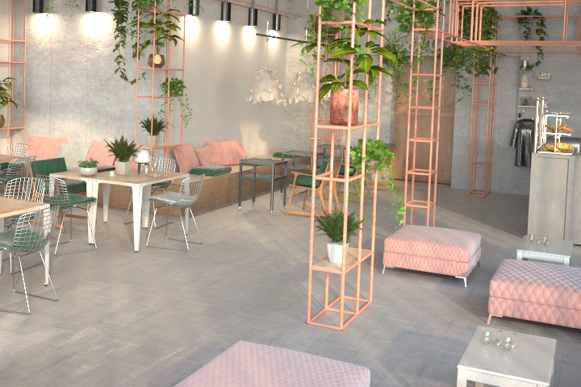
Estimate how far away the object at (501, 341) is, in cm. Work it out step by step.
Endpoints: (482, 337), (516, 342)
True size ≈ 22.2 cm
Apparent size = √((516 - 482)² + (342 - 337)²) = 34 px
Focal length ≈ 720 px
Depth = focal length · true size / apparent size = 720 · 22.2 / 34 = 470.1 cm
